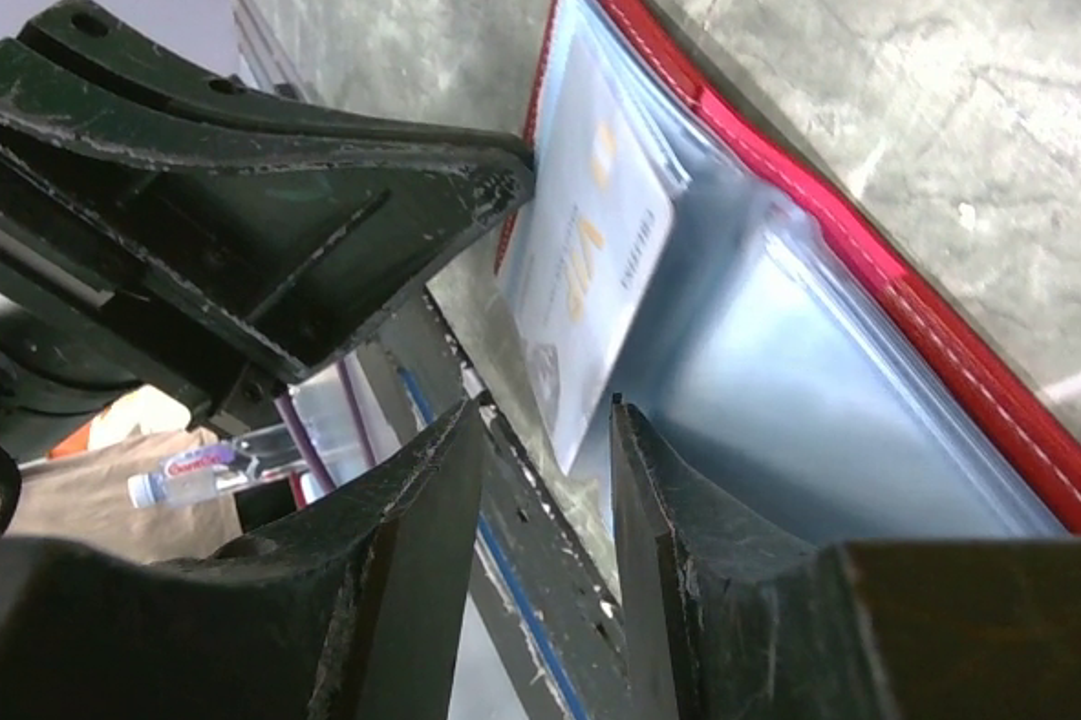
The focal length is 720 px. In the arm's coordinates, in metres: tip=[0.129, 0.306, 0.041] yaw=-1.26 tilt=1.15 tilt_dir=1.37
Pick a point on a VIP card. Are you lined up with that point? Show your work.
VIP card: pixel (586, 242)
Where the gripper would land if lowered vertically: (591, 406)
Offset right in the picture ≈ -0.006 m
Offset up in the picture ≈ 0.034 m
Picture right, in the arm's axes = (cos(yaw), sin(yaw)) = (cos(-1.26), sin(-1.26)) = (0.306, -0.952)
Picture up, in the arm's axes = (-sin(yaw), cos(yaw)) = (0.952, 0.306)
Move = offset right × picture right + offset up × picture up = -0.006 × (0.306, -0.952) + 0.034 × (0.952, 0.306) = (0.031, 0.016) m
Target = tip + move = (0.129, 0.306) + (0.031, 0.016) = (0.160, 0.322) m
Length of the move = √(0.031² + 0.016²) = 0.035 m
Lined up (within 0.02 m)? 0.035 ≥ 0.02, so no
